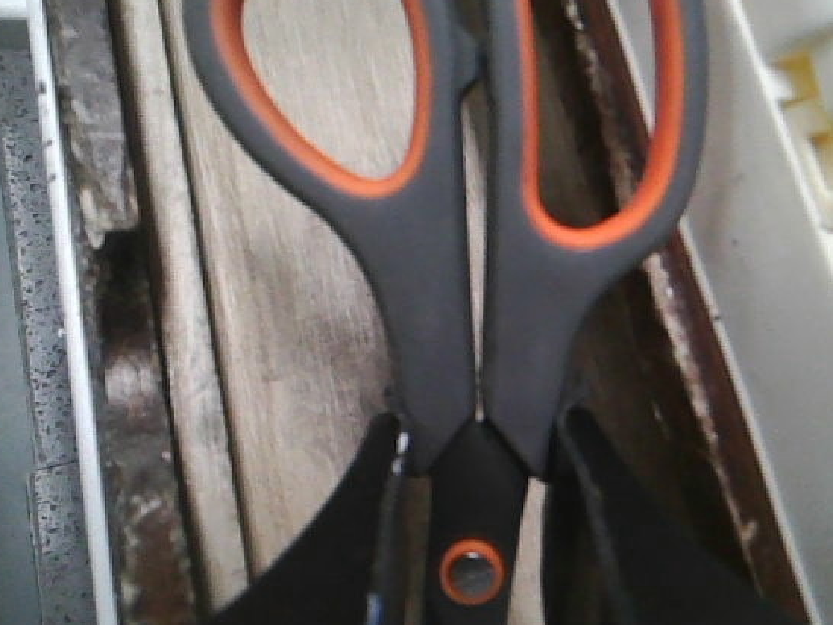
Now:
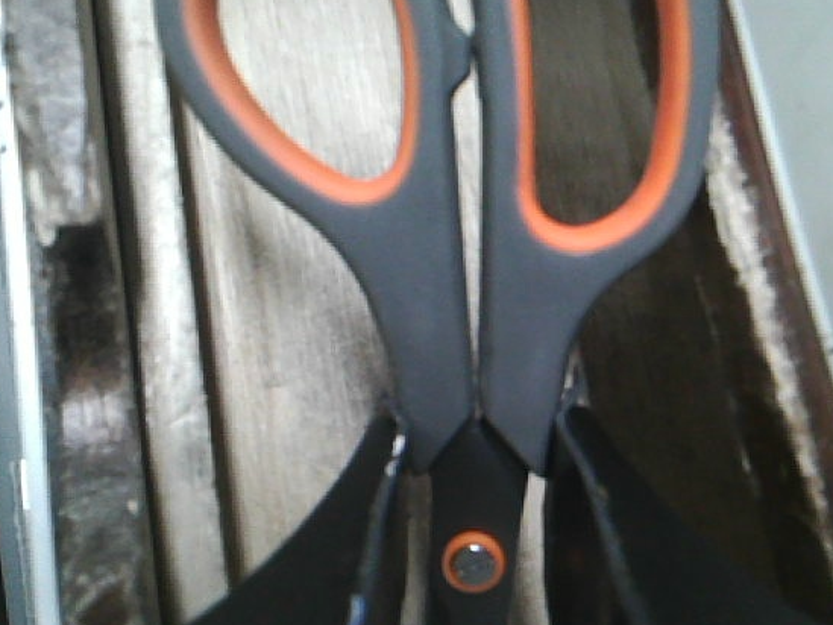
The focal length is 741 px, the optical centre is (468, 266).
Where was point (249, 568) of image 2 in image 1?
[255, 535]
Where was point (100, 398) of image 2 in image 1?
[136, 372]
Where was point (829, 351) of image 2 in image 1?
[713, 318]
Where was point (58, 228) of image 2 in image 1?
[106, 233]
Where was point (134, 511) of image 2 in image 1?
[167, 459]
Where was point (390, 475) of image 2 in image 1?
on the gripper
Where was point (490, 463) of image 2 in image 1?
moved
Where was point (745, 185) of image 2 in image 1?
hidden
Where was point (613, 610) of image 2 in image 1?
on the gripper
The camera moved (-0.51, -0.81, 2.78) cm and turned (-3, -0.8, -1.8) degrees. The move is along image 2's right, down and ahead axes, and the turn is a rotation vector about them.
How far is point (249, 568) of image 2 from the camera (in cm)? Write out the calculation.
Same point in image 1: (255, 535)
Lens distortion: small
With the camera's turn undone = (255, 535) rotated by (3, 0.8, 1.8) degrees = (262, 484)
Shift in y = 484 - 568 = -84 px
Pixels from centre = 484 - 266 = 218 px
Depth = (focal length * move down - pixels from centre * move ahead) / shift = (741 * (-0.81) - 218 * 2.78) / (-84) = (-600.21 - 606.04) / (-84) = -1206.25 / (-84) = 14.4 cm
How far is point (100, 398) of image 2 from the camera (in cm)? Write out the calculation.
Same point in image 1: (136, 372)
Lens distortion: small
With the camera's turn undone = (136, 372) rotated by (3, 0.8, 1.8) degrees = (148, 322)
Shift in y = 322 - 398 = -76 px
Pixels from centre = 322 - 266 = 56 px
Depth = (focal length * move down - pixels from centre * move ahead) / shift = (741 * (-0.81) - 56 * 2.78) / (-76) = (-600.21 - 155.68) / (-76) = -755.89 / (-76) = 9.9 cm
